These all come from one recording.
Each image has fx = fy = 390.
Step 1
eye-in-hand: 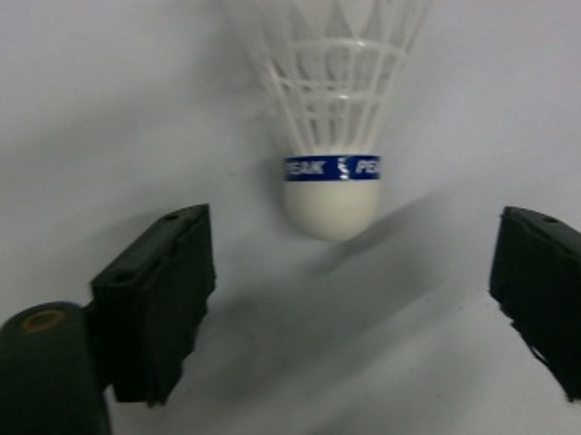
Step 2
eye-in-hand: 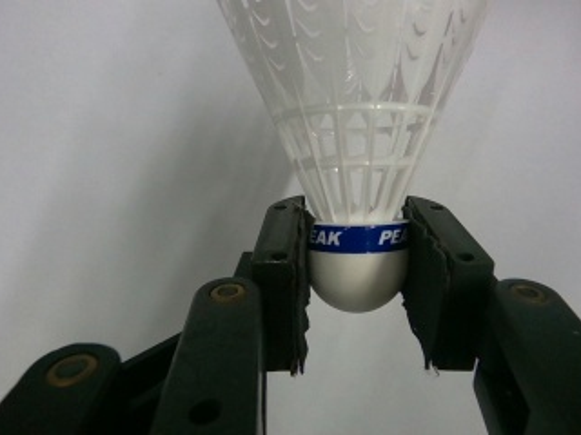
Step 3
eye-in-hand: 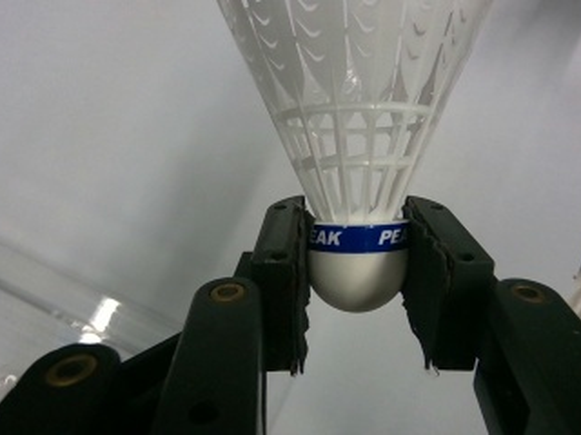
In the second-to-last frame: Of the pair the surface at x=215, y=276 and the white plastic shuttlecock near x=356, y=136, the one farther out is the surface at x=215, y=276.
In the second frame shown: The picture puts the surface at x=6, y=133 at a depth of 18.4 centimeters.
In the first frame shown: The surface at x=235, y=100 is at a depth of 11.9 centimeters.
